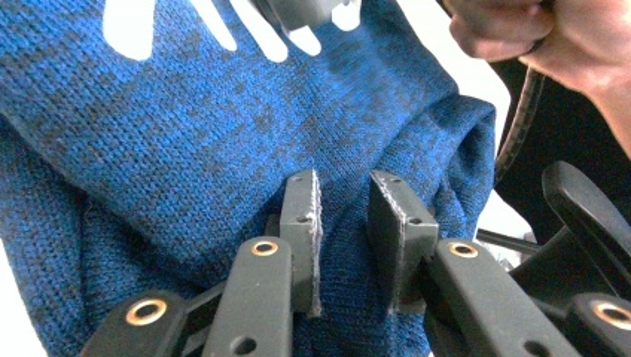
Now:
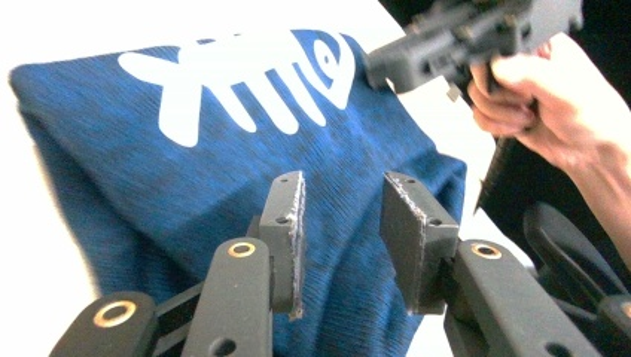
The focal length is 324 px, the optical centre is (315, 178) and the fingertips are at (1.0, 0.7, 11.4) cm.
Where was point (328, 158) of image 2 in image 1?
[327, 99]
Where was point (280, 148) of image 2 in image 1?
[268, 81]
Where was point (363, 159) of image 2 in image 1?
[373, 102]
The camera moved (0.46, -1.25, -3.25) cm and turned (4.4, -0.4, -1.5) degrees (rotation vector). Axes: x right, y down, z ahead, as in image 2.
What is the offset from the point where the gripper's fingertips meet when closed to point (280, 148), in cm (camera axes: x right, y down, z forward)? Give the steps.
Match in image 1: (268, 81)
Lens distortion: small
With the camera's turn undone = (268, 81) rotated by (-4.4, 0.4, 1.5) degrees = (273, 106)
Shift in y = 106 - 148 = -42 px
Pixels from centre = 106 - 178 = -72 px
Depth = (focal length * move down - pixels from centre * move ahead) / shift = (324 * (-1.25) - (-72) * (-3.25)) / (-42) = (-405 - 234) / (-42) = -639 / (-42) = 15.2 cm
Right of the camera = (x - centre x) * depth / focal length = (280 - 315) * 15.2 / 324 = -1.6 cm
Down from the camera = (y - centre y) * depth / focal length = (148 - 178) * 15.2 / 324 = -1.4 cm
From the fingertips = (right, down, depth) - fingertips = (-1.6, -1.4, 15.2) - (1.0, 0.7, 11.4) = (-2.6, -2.1, 3.8) cm
Would the fingertips close on that exact spot? no
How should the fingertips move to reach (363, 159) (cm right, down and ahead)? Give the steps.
Match in image 1: (373, 102)
Lens distortion: small
With the camera's turn undone = (373, 102) rotated by (-4.4, 0.4, 1.5) degrees = (376, 129)
Shift in y = 129 - 159 = -30 px
Pixels from centre = 129 - 178 = -49 px
Depth = (focal length * move down - pixels from centre * move ahead) / shift = (324 * (-1.25) - (-49) * (-3.25)) / (-30) = (-405 - 159.25) / (-30) = -564.25 / (-30) = 18.8 cm
Right of the camera = (x - centre x) * depth / focal length = (363 - 315) * 18.8 / 324 = 2.8 cm
Down from the camera = (y - centre y) * depth / focal length = (159 - 178) * 18.8 / 324 = -1.1 cm
From the fingertips = (right, down, depth) - fingertips = (2.8, -1.1, 18.8) - (1.0, 0.7, 11.4) = (1.8, -1.8, 7.4) cm
Would the fingertips close on that exact spot? no
